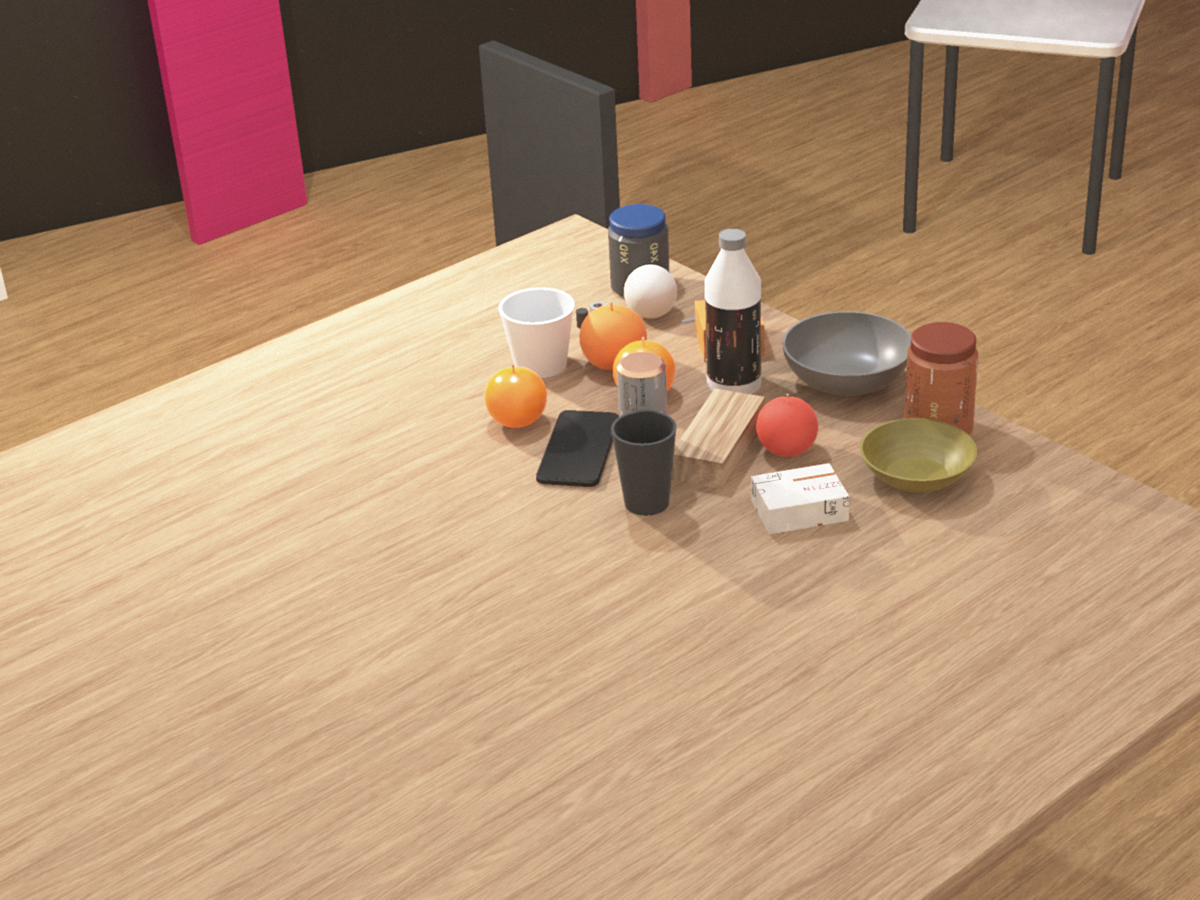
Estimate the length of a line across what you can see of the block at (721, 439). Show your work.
Physical size: about 7.0 cm
Endpoints: (692, 421), (744, 454)
Apparent size = sqrt((744 - 692)^2 + (454 - 421)^2) = 62 px
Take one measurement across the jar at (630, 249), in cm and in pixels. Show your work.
Physical size: about 7.5 cm
Endpoints: (609, 251), (668, 248)
Apparent size = sqrt((668 - 609)^2 + (251 - 248)^2) = 59 px
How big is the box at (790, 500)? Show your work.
Physical size: about 9.7 cm
Endpoints: (754, 506), (845, 491)
Apparent size = sqrt((845 - 754)^2 + (506 - 491)^2) = 92 px
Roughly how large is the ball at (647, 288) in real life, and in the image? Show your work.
Physical size: about 6.6 cm
Endpoints: (632, 273), (669, 310)
Apparent size = sqrt((669 - 632)^2 + (310 - 273)^2) = 52 px
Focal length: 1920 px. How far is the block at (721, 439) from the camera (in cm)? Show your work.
Depth = focal length * physical size / apparent size = 1920 * 7.0 / 62 = 216.8 cm
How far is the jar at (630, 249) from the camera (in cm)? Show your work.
Depth = focal length * physical size / apparent size = 1920 * 7.5 / 59 = 244.1 cm
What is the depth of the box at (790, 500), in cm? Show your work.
Depth = focal length * physical size / apparent size = 1920 * 9.7 / 92 = 202.4 cm
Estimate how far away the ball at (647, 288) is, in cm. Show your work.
Depth = focal length * physical size / apparent size = 1920 * 6.6 / 52 = 243.7 cm
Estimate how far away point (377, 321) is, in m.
2.456
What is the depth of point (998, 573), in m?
1.945
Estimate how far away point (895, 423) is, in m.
2.127
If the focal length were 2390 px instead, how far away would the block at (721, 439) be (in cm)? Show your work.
Depth = focal length * physical size / apparent size = 2390 * 7.0 / 62 = 269.8 cm
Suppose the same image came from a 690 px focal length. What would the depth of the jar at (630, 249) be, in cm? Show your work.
Depth = focal length * physical size / apparent size = 690 * 7.5 / 59 = 87.7 cm
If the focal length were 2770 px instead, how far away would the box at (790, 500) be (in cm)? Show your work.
Depth = focal length * physical size / apparent size = 2770 * 9.7 / 92 = 292.1 cm
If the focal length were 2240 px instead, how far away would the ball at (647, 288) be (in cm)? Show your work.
Depth = focal length * physical size / apparent size = 2240 * 6.6 / 52 = 284.3 cm
